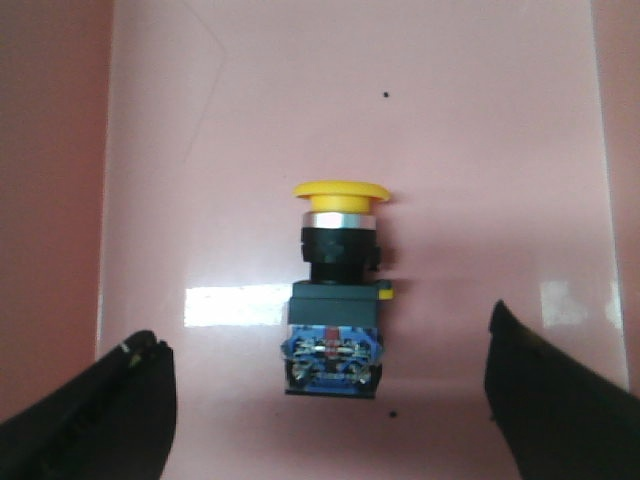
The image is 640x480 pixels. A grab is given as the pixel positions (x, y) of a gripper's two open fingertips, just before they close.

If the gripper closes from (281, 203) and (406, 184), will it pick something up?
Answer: Yes

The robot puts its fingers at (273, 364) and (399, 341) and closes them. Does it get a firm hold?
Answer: Yes

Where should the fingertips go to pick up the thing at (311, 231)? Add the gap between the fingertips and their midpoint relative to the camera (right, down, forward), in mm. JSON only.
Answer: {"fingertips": [[274, 283], [418, 293]], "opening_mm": 59, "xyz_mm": [11, 24, 201]}

